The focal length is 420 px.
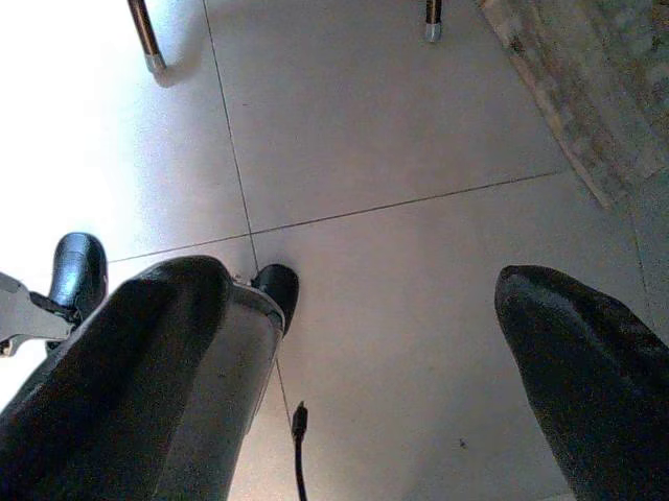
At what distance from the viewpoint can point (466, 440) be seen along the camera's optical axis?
62.9 cm

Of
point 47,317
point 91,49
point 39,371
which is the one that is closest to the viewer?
point 39,371

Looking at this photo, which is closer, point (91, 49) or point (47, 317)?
point (47, 317)

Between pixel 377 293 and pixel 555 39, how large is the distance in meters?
0.46

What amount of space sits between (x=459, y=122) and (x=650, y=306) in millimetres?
403

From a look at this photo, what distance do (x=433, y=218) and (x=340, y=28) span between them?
30.5cm

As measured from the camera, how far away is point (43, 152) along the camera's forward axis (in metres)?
0.60

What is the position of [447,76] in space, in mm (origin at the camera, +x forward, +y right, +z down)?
(620, 166, -248)

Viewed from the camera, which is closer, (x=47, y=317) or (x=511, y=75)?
(x=47, y=317)

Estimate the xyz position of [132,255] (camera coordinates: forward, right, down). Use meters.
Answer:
(0.604, -0.289, 0.014)

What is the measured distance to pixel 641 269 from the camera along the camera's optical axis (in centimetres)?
64.0

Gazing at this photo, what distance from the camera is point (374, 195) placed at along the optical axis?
618 millimetres

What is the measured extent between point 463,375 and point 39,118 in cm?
71.6

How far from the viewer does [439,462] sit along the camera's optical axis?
2.067ft

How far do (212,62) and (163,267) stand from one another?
600 mm

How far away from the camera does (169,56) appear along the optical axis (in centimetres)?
60.1

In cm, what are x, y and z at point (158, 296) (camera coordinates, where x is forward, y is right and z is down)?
(7.2, -3.0, 0.9)

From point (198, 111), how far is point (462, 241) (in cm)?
42.7

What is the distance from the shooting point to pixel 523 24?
62.5cm

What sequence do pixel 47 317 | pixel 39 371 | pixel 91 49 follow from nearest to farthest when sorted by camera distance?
pixel 39 371, pixel 47 317, pixel 91 49

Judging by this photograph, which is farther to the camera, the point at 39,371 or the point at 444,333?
the point at 444,333

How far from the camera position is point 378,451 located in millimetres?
628

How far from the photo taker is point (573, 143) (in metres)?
0.63
